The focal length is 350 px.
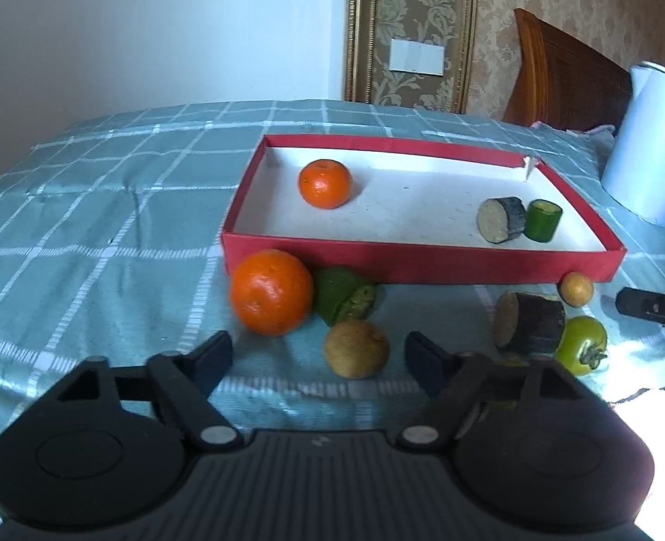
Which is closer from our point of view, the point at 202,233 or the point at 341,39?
the point at 202,233

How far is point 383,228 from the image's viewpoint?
0.26 m

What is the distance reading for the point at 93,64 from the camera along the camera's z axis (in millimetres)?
596

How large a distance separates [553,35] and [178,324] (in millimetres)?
1392

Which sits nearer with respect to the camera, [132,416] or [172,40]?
[132,416]

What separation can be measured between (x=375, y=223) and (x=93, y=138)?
0.49 metres

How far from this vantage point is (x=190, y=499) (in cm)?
4.2

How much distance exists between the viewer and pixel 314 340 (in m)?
0.18

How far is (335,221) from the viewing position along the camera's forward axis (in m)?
0.26

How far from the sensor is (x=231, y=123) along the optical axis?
1.546ft

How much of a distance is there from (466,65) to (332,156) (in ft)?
2.63

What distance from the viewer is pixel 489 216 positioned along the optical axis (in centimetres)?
25.2

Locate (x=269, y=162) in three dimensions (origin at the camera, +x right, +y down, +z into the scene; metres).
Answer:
(-0.065, -0.110, 0.336)

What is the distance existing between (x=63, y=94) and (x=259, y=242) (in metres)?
0.89

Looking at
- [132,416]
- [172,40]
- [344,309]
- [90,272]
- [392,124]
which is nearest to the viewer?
[132,416]

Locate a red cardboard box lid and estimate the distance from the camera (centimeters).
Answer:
[421,263], 20.1 centimeters

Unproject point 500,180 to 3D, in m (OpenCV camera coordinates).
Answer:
(0.194, -0.100, 0.352)

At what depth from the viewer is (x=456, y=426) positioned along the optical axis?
0.07m
